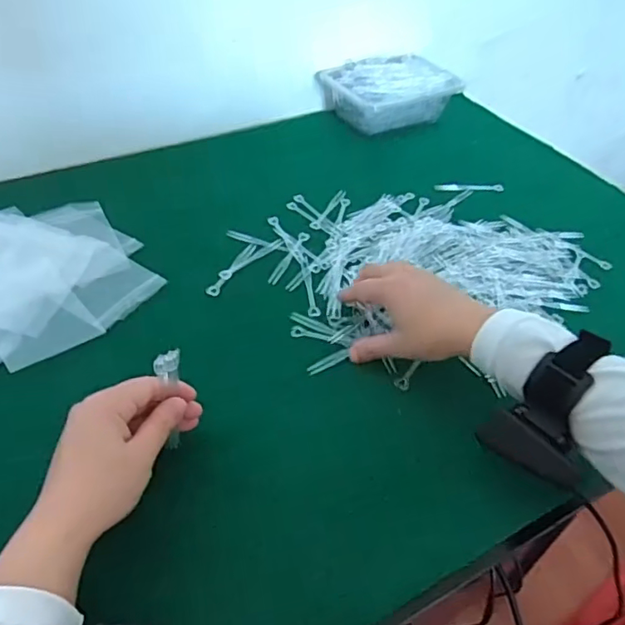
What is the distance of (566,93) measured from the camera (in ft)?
3.754

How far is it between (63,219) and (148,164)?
151 millimetres

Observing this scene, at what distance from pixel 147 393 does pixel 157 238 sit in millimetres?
248

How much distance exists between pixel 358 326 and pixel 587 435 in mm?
218

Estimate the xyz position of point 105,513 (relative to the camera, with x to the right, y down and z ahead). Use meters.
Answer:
(-0.123, 0.120, 0.336)

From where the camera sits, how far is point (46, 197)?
626 millimetres

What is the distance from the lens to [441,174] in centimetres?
72.9

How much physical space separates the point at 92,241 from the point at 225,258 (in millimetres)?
136

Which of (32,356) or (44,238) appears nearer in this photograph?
(32,356)

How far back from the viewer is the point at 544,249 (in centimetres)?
60.4

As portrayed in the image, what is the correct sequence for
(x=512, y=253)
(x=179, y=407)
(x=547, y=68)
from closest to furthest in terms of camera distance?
1. (x=179, y=407)
2. (x=512, y=253)
3. (x=547, y=68)

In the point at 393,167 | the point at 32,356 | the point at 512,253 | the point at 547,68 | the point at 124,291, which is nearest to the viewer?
the point at 32,356

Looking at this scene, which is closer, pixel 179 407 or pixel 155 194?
pixel 179 407

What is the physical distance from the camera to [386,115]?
728 mm

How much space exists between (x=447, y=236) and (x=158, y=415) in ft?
1.211

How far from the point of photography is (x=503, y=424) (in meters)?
0.398

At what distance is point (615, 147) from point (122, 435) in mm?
1323

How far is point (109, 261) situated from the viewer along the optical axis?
55.5cm

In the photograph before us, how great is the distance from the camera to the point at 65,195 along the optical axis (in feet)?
2.083

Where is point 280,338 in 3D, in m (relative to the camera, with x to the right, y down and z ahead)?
(-0.029, 0.024, 0.514)

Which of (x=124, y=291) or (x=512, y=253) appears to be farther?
(x=512, y=253)

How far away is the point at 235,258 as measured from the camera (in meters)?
0.576

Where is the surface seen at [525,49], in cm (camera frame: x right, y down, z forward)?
(41.9, -51.7, 110.5)
